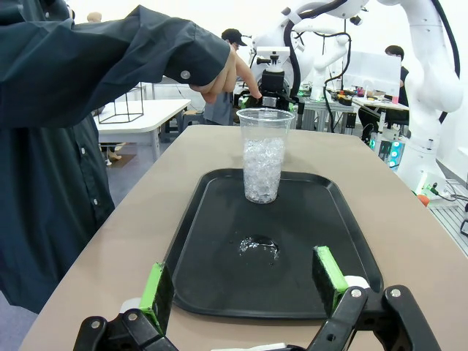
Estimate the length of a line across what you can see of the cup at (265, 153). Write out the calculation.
Actual size ≈ 16.2 cm
Edges: (265, 108), (265, 203)
Size in the image = 203 − 108 = 95 px
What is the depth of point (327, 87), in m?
2.56
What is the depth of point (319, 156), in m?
0.66
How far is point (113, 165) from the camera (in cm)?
279.0
